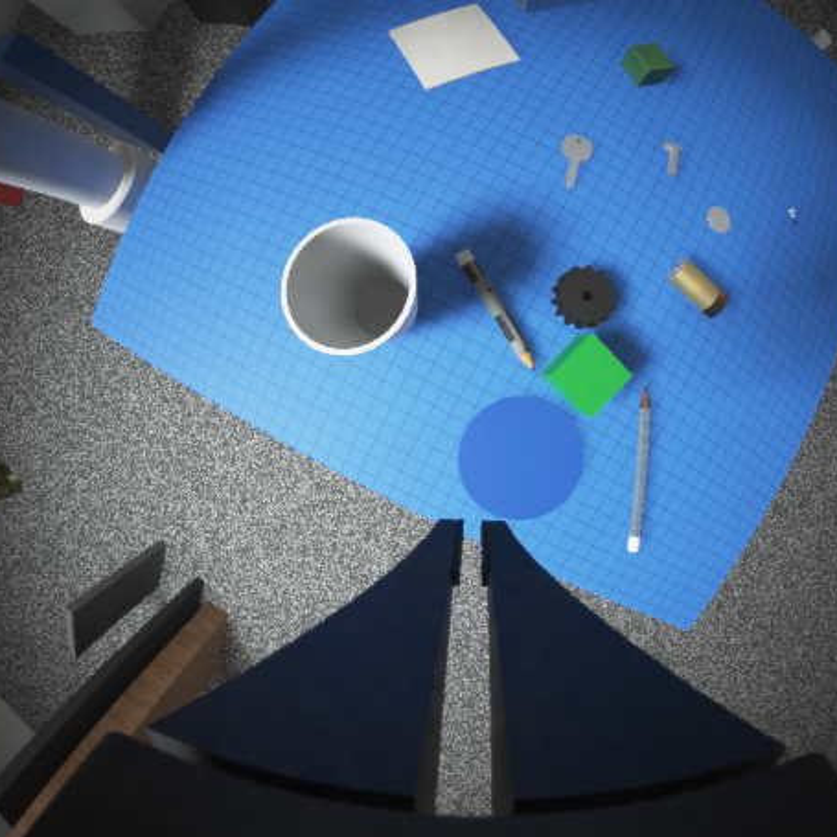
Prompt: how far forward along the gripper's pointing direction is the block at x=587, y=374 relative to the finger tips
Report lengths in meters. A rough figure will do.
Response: 0.16 meters

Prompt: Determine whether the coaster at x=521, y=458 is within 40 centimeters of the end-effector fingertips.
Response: yes

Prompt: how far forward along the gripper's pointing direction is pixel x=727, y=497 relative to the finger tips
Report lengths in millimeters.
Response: 203 millimeters

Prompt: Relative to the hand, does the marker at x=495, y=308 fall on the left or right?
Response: right

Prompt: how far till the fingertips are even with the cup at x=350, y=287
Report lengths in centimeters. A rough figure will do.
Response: 17 centimeters

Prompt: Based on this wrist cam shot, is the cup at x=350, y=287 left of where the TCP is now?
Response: yes

